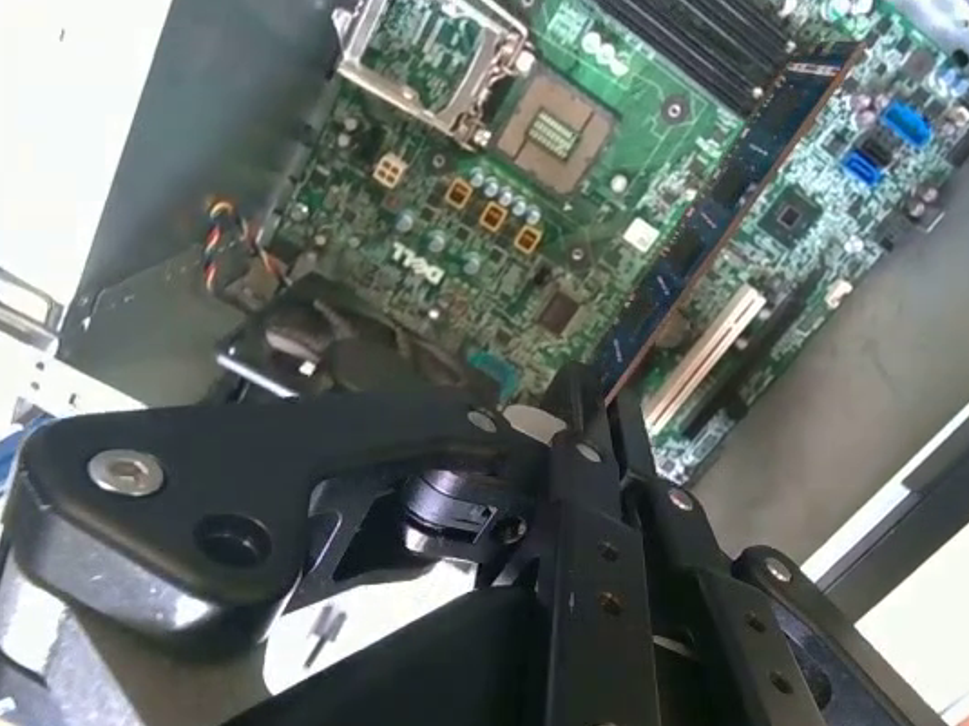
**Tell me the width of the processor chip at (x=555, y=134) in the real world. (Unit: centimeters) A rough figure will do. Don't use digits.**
Four centimetres

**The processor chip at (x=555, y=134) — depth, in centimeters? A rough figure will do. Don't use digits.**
Thirty-two centimetres

